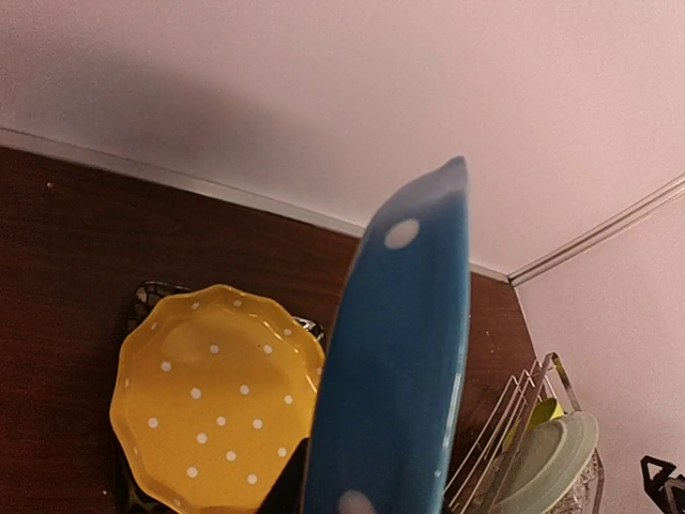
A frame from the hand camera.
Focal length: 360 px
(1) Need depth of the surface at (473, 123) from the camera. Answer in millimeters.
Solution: The surface at (473, 123) sits about 389 millimeters away.
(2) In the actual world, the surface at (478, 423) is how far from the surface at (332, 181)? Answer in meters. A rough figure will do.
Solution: It comes to 0.41 meters.
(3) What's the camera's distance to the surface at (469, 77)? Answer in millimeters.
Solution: It's about 329 millimeters away.
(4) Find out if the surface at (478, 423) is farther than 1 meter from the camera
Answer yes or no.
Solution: no
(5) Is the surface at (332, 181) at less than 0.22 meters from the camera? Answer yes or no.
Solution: no
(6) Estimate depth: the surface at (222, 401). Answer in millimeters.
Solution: Estimated at 254 millimeters.
